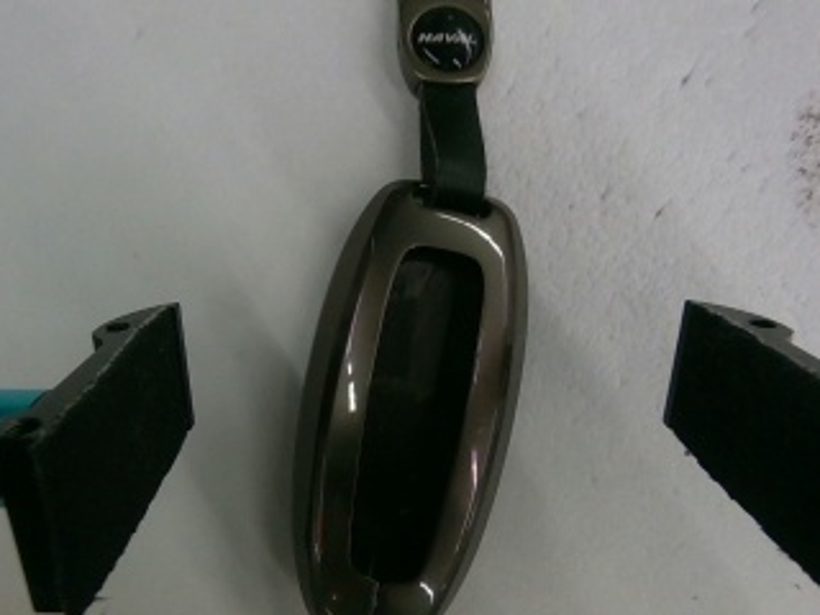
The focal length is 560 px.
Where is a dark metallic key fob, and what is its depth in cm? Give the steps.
Position in the image: (408, 424)
Edge pixels: (329, 294), (523, 330)
Size in pixels = √((523 − 329)² + (330 − 294)²) = 197 px
Real size ≈ 3.9 cm
Distance from the camera = focal length × real size ÷ size in pixels = 560 × 3.9 ÷ 197 = 11.1 cm
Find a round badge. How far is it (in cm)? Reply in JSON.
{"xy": [444, 39], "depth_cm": 11.9}
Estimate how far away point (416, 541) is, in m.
0.105
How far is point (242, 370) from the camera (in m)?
0.123
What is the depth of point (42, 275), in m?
0.123
